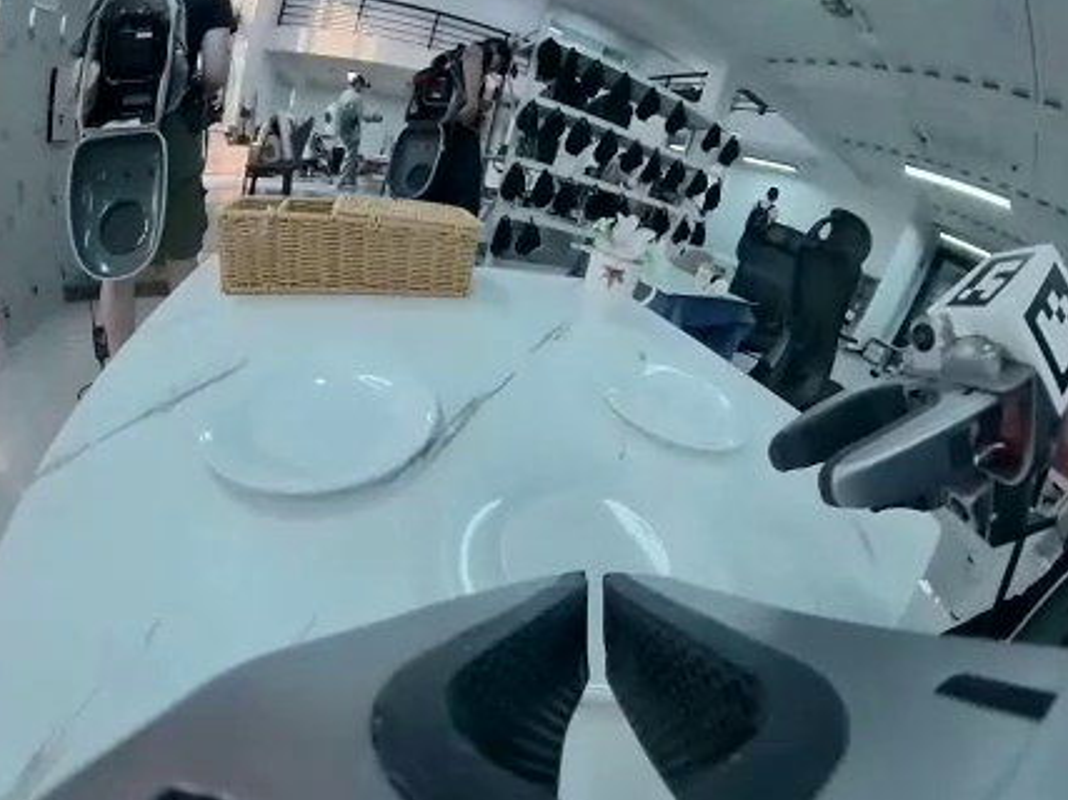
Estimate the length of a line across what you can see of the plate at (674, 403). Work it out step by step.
Actual size ~ 13.7 cm
Edges: (623, 379), (744, 440)
Apparent size = sqrt((744 - 623)**2 + (440 - 379)**2) = 136 px
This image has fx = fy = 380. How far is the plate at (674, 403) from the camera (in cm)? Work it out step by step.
Distance = focal length * actual size / apparent size = 380 * 13.7 / 136 = 38.3 cm
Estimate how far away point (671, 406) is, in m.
0.374
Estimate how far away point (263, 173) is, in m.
2.383
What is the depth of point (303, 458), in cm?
18.8
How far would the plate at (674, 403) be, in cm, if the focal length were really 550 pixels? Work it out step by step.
Distance = focal length * actual size / apparent size = 550 * 13.7 / 136 = 55.4 cm
